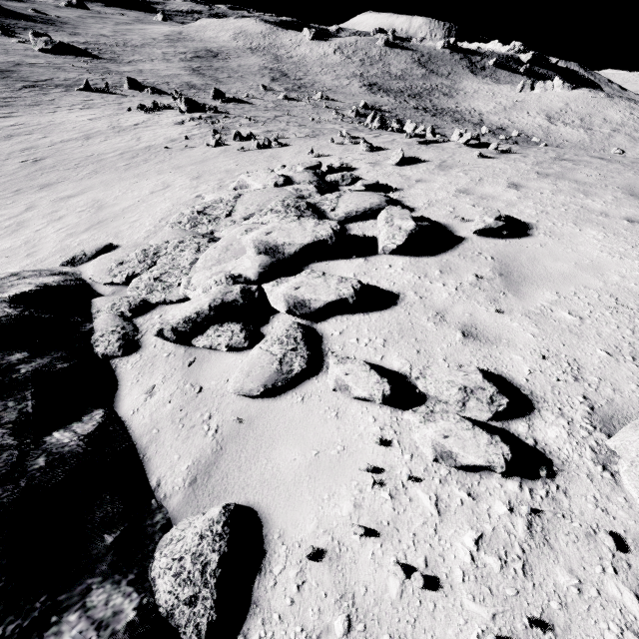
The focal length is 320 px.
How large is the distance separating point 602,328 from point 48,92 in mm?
48786

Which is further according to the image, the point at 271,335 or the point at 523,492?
the point at 271,335

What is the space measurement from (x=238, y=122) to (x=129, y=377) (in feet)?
82.1

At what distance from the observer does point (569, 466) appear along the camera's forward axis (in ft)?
7.32

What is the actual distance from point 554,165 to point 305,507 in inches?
381

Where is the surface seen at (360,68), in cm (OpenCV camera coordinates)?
(1019, -6175, 7856)

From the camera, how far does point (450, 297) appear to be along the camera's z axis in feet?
12.8

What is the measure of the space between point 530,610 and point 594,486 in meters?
0.91

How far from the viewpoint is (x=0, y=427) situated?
279 centimetres

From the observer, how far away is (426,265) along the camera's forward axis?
457 centimetres

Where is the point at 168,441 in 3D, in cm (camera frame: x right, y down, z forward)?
(-142, 115, 301)

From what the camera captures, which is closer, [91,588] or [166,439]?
[91,588]

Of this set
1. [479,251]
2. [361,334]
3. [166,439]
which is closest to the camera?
[166,439]

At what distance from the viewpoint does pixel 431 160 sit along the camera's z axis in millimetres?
9312

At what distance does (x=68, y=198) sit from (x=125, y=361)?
1002 centimetres

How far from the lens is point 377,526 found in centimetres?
217

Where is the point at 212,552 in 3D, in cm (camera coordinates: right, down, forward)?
(-70, 153, 209)

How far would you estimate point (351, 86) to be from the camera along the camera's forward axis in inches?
2532

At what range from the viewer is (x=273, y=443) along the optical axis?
2.79 metres

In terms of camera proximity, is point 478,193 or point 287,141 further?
point 287,141

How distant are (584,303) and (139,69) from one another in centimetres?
7106

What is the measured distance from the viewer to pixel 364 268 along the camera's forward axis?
4.72 metres

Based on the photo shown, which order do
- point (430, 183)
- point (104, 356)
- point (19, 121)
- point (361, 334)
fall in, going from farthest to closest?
point (19, 121) → point (430, 183) → point (104, 356) → point (361, 334)
